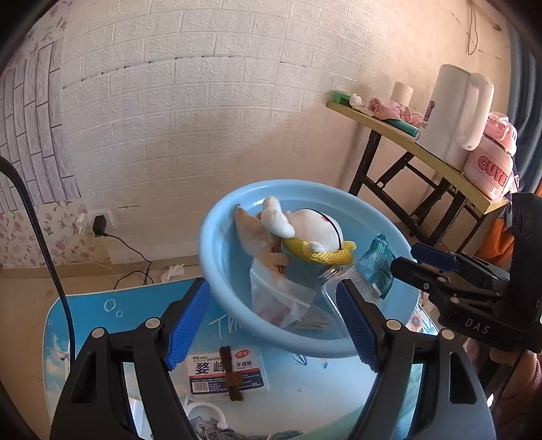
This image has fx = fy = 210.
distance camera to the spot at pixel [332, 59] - 0.493 m
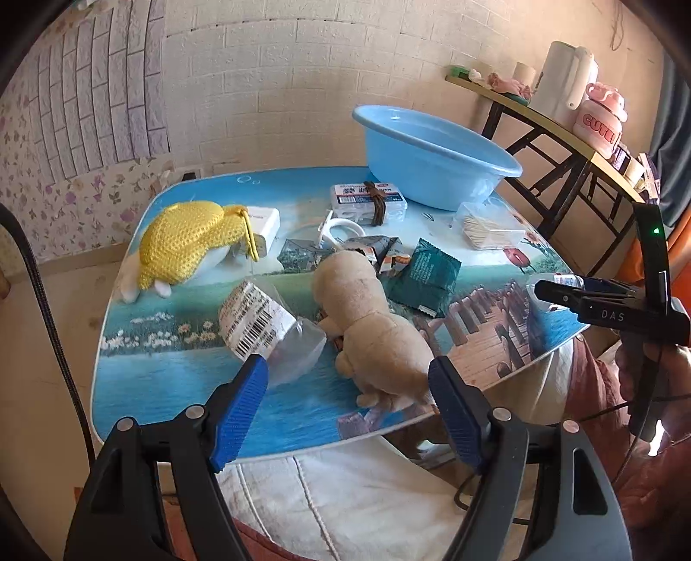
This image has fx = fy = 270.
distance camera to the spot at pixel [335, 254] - 0.174 m
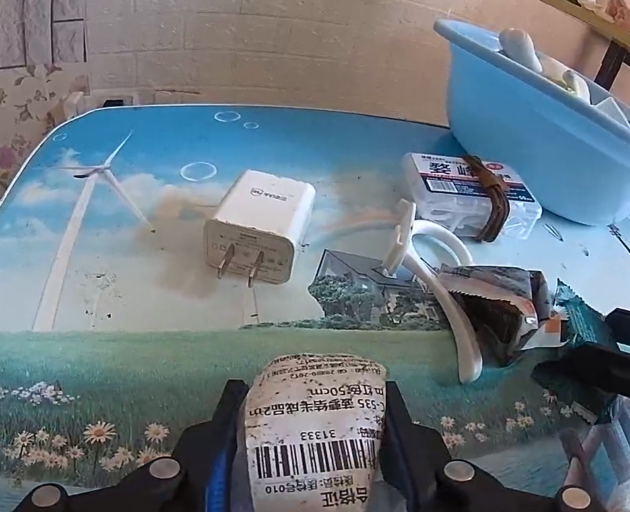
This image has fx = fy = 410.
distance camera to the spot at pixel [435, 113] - 0.831 m
